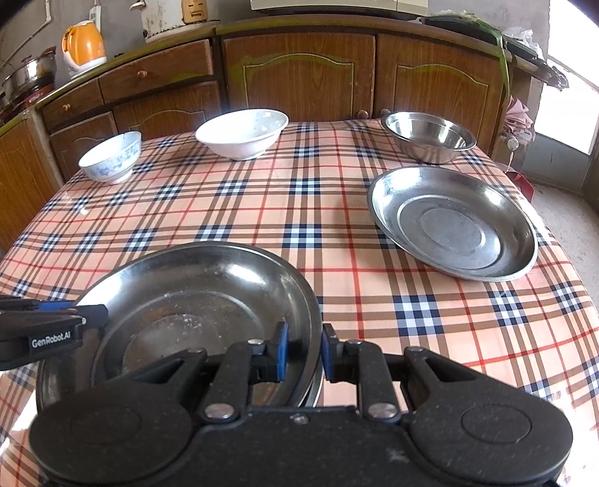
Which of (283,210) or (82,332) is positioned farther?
(283,210)

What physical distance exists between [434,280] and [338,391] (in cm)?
14.2

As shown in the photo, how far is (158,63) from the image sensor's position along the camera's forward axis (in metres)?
0.525

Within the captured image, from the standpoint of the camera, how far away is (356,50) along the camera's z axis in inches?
20.47

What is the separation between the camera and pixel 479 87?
0.522 meters

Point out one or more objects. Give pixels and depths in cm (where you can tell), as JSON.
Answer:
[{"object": "white bowl", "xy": [243, 133], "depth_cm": 47.1}, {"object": "orange kettle", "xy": [82, 47]}, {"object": "wide steel plate", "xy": [194, 292], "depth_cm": 20.7}, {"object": "blue-patterned bowl", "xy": [112, 157], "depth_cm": 36.0}, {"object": "steel pot", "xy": [30, 73]}, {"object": "steel bowl", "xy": [430, 137], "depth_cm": 44.7}]

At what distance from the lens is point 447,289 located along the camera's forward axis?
239 mm

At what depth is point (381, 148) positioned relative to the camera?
1.459 ft

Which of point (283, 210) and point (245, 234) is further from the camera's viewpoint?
point (283, 210)

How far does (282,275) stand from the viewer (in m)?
0.184

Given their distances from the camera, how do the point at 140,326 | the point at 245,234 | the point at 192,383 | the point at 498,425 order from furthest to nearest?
the point at 245,234
the point at 140,326
the point at 192,383
the point at 498,425

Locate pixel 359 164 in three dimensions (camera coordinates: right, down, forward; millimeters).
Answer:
(91, -152, 404)

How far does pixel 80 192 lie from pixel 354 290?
1.775ft

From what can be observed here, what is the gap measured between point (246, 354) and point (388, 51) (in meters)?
0.728

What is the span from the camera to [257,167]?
0.412m

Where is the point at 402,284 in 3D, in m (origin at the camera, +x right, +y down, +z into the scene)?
(0.095, 0.020, 0.247)

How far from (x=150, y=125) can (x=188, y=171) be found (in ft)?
1.526

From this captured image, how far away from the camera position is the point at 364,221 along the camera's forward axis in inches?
12.38
